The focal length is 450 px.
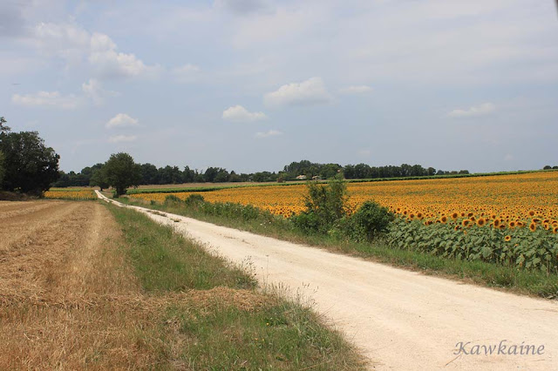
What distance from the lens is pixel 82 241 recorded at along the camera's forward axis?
49.9 feet

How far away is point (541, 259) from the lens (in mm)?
9344

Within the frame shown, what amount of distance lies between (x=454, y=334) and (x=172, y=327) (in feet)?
12.4

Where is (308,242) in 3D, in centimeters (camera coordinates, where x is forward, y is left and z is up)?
(1605, -105, -205)

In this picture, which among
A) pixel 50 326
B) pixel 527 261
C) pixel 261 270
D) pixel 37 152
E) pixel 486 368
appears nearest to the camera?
pixel 486 368

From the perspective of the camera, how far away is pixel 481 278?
351 inches

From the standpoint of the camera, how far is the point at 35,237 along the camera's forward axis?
16.1m

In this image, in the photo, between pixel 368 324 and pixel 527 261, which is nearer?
pixel 368 324

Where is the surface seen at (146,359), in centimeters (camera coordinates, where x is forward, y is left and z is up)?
(490, 145, -191)

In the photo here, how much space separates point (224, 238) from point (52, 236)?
6.44m

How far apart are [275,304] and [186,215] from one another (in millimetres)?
27835

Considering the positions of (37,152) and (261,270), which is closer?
(261,270)

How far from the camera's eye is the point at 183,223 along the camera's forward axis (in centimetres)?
2650

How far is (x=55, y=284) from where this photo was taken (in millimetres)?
8000

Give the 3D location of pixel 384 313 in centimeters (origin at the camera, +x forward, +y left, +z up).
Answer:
(693, -165, -200)

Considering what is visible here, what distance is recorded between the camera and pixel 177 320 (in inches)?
248

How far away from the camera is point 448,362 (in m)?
4.96

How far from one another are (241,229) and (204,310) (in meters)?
15.1

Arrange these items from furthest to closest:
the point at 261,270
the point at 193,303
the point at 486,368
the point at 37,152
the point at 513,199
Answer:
the point at 37,152 → the point at 513,199 → the point at 261,270 → the point at 193,303 → the point at 486,368

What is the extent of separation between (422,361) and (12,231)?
1862cm

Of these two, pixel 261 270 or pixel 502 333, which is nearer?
pixel 502 333

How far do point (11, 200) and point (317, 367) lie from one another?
7248 centimetres

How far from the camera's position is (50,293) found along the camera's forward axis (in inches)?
282
